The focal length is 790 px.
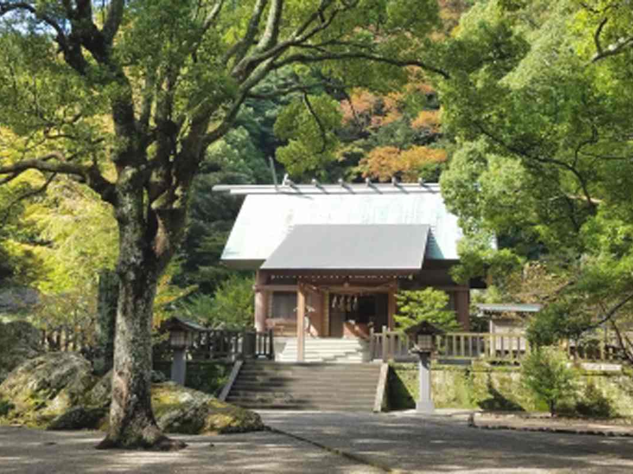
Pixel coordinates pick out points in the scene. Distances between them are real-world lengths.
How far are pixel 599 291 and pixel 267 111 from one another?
30.6 metres

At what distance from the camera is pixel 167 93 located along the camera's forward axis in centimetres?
950

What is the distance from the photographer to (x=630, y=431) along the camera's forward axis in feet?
40.1

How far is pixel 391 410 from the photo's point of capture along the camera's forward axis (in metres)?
17.9

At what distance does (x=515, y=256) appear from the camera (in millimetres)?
15836

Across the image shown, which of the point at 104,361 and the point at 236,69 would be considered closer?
the point at 236,69

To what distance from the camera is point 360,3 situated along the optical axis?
11567mm

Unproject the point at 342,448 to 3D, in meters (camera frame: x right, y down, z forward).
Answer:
(0.32, 2.58, 9.61)

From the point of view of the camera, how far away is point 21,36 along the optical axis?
31.3ft

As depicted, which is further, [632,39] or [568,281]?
[568,281]

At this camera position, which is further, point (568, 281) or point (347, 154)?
point (347, 154)

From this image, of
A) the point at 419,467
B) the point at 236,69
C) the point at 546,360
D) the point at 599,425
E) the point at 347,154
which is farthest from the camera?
the point at 347,154

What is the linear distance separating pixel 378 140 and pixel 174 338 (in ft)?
65.6

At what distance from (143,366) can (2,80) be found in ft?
12.5

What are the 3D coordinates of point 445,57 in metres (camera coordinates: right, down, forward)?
(1.85, -2.58, 11.18)

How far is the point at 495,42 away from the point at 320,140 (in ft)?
14.1

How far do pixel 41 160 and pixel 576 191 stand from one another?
24.9 ft

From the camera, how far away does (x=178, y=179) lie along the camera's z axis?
1048 centimetres

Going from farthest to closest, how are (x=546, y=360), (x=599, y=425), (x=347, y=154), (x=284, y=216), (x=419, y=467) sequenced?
(x=347, y=154)
(x=284, y=216)
(x=546, y=360)
(x=599, y=425)
(x=419, y=467)

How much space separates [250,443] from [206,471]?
2572 millimetres

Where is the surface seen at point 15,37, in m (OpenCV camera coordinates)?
(-3.56, -2.37, 9.51)

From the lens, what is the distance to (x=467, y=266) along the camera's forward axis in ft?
49.4

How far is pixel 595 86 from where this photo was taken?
10.4 meters
